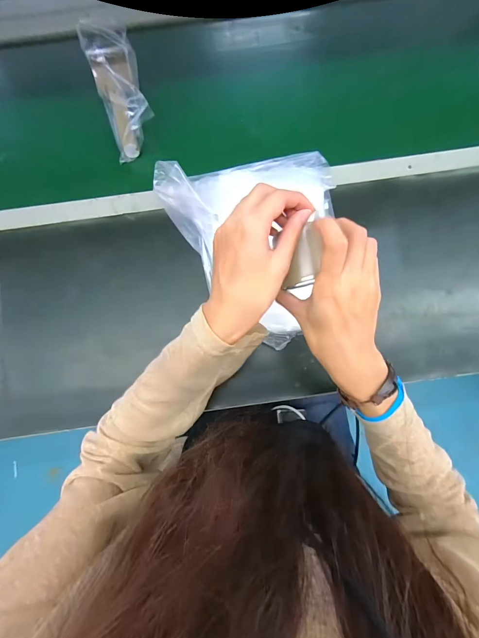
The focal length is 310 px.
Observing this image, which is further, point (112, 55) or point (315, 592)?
point (112, 55)

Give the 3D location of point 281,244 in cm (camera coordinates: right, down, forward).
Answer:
(3.6, -6.5, 26.6)

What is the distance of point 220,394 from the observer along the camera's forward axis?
43.2cm

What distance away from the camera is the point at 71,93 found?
709 mm

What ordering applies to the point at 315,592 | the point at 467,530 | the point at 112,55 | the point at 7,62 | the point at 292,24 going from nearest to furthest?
1. the point at 315,592
2. the point at 467,530
3. the point at 112,55
4. the point at 292,24
5. the point at 7,62

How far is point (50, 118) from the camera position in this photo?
705mm

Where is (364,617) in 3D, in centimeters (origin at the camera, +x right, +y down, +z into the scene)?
(7.5, 17.9, 18.4)

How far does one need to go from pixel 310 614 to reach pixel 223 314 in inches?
8.38

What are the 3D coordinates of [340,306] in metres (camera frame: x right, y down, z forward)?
(0.089, -0.011, 0.272)

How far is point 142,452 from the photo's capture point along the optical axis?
0.329m

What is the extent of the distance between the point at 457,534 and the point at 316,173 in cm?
46.0

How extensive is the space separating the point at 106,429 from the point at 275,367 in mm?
238

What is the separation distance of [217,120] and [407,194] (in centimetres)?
32.0

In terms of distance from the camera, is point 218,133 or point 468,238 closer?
point 468,238

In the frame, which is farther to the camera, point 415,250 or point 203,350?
point 415,250

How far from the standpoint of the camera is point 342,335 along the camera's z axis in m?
0.279

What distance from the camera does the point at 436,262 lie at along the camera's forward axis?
0.455m

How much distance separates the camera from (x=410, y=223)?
46.2cm

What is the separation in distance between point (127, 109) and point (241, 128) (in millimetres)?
178

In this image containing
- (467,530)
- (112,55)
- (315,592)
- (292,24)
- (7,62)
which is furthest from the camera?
(7,62)

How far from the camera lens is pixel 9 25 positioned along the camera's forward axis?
584mm

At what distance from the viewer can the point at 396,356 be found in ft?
1.481

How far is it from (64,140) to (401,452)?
92.9 centimetres
